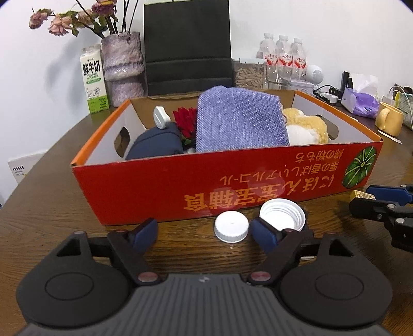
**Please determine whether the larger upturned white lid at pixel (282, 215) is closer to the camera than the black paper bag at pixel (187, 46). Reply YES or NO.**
YES

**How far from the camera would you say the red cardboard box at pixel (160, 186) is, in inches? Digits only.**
5.6

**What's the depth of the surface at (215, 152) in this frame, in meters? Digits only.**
0.129

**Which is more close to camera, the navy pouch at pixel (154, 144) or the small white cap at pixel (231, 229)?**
small white cap

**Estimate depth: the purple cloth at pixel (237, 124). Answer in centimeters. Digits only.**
19.0

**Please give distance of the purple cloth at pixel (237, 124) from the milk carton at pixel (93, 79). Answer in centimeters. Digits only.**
54.6

